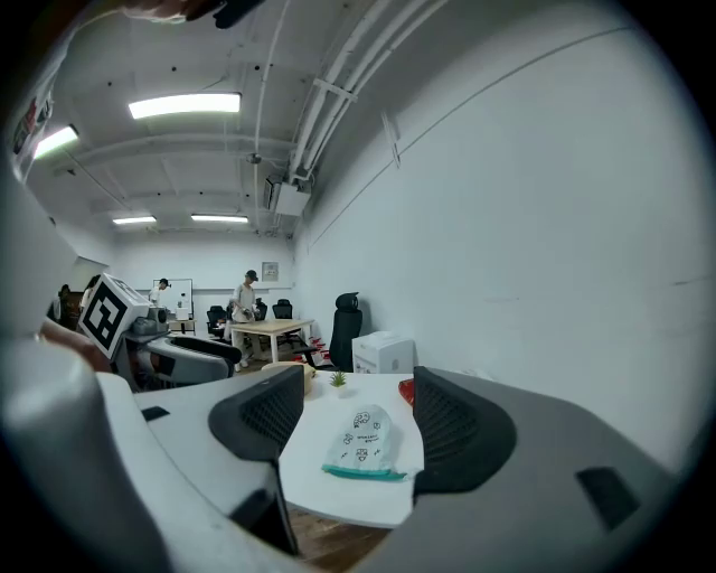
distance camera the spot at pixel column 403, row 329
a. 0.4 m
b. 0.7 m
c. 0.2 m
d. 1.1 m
d
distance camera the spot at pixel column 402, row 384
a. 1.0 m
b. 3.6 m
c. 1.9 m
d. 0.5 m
d
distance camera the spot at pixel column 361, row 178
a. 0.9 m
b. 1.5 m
b
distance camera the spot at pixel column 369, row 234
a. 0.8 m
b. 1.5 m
b
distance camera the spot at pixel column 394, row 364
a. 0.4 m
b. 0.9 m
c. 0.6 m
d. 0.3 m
b
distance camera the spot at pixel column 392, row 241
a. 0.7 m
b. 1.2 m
b
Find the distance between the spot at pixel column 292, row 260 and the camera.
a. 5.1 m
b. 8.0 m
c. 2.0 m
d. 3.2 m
a
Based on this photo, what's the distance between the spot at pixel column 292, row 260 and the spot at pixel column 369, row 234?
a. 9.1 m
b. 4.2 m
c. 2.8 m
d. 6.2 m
b
